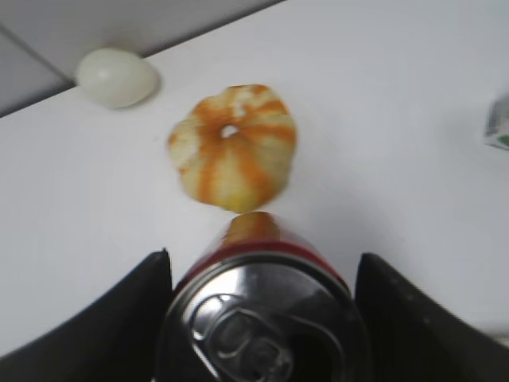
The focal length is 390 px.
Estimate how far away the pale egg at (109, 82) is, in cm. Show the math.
True size ≈ 5.1 cm
Edge pixels: (93, 99), (137, 56)
Size in the image = sqrt((137 - 93)^2 + (99 - 56)^2) = 62 px
Distance from the camera = focal length * true size / size in the image = 390 * 5.1 / 62 = 32.1 cm
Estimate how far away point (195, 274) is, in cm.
9.8
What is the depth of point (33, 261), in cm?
32.7
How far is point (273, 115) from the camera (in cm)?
30.3
